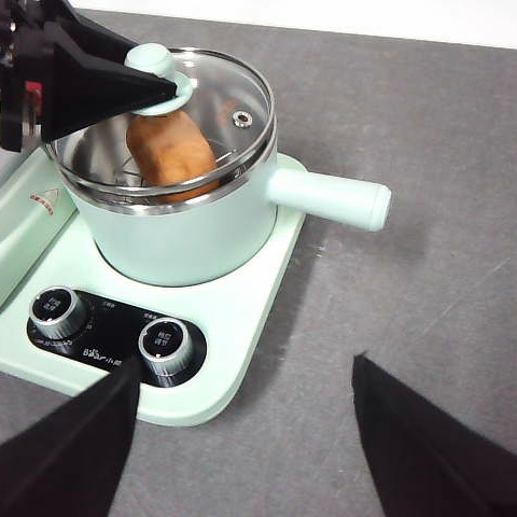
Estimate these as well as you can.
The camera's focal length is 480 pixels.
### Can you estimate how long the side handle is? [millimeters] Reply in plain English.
83mm or so.

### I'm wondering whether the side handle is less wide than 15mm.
no

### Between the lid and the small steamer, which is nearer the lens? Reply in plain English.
Closer: the small steamer

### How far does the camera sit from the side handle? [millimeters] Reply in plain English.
About 325mm from the camera.

